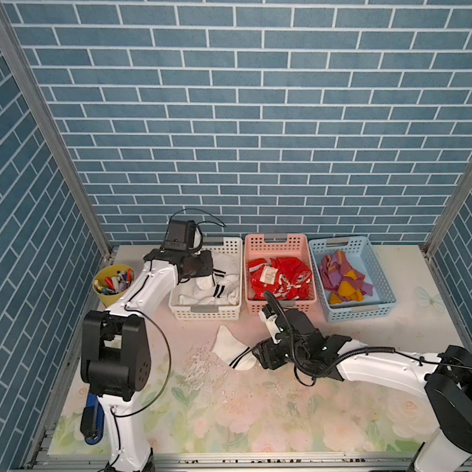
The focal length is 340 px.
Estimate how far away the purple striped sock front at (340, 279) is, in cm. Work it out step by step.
Opposite edges: (325, 255), (356, 303)
Real span ≈ 17.8 cm
Span in the image = √((356 - 325)² + (303 - 255)²) = 57 px
Depth = focal length × real span / span in the image = 340 × 17.8 / 57 = 106.2 cm
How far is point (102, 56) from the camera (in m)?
0.792
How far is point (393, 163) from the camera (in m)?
1.007
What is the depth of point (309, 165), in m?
1.012
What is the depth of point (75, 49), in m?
0.786
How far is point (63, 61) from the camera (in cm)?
79.7
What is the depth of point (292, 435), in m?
0.834
